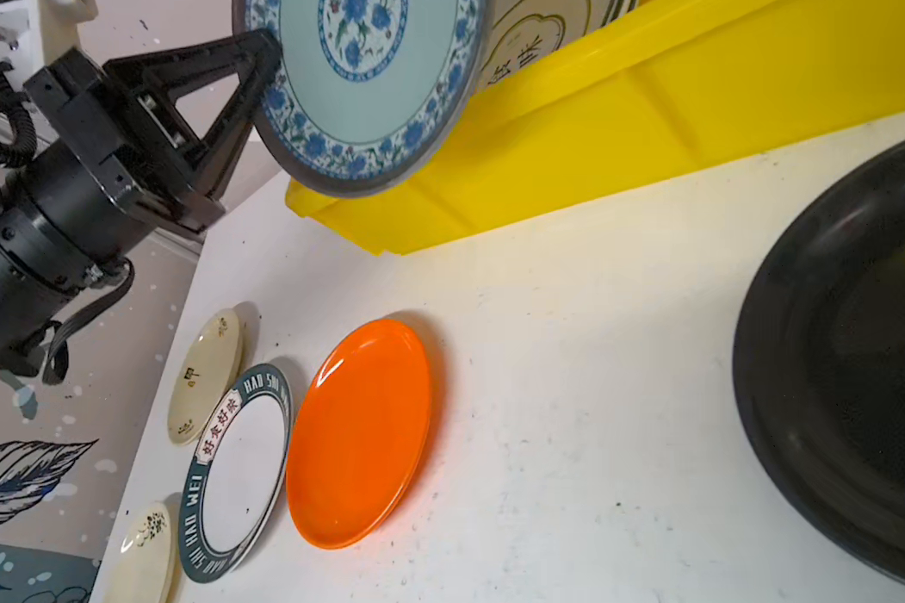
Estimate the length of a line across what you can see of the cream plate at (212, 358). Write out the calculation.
Physical size ≈ 15.1 cm
Edges: (171, 440), (236, 315)
Size in pixels = √((236 − 171)² + (440 − 315)²) = 141 px
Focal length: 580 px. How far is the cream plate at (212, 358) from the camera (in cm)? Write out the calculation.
Distance from the camera = focal length × physical size / size in pixels = 580 × 15.1 / 141 = 62.1 cm
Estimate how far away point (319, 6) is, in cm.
29.0
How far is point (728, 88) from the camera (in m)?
0.23
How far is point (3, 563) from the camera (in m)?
0.71
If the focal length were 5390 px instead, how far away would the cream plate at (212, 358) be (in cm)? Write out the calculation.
Distance from the camera = focal length × physical size / size in pixels = 5390 × 15.1 / 141 = 577.2 cm
